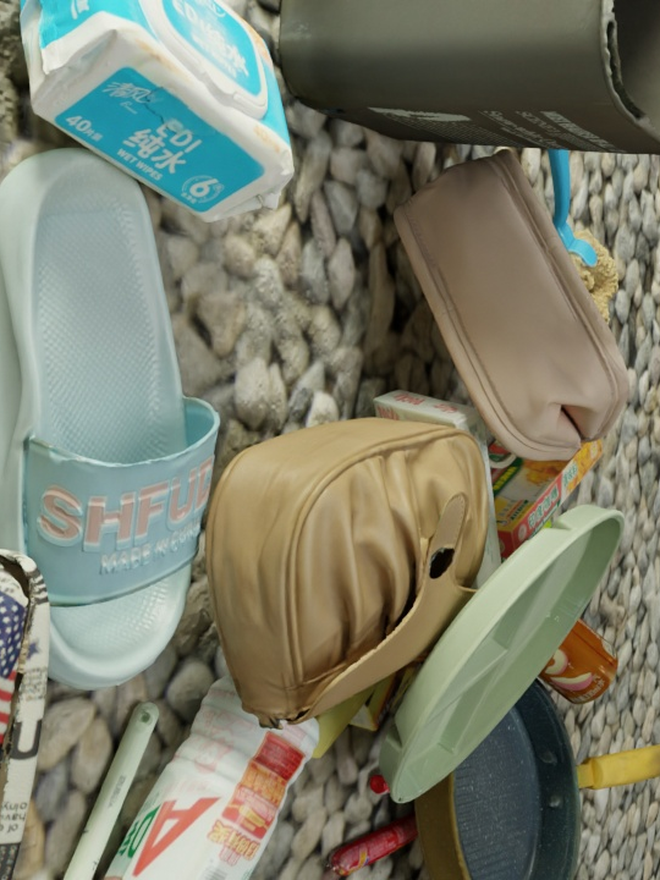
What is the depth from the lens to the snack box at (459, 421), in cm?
75.1
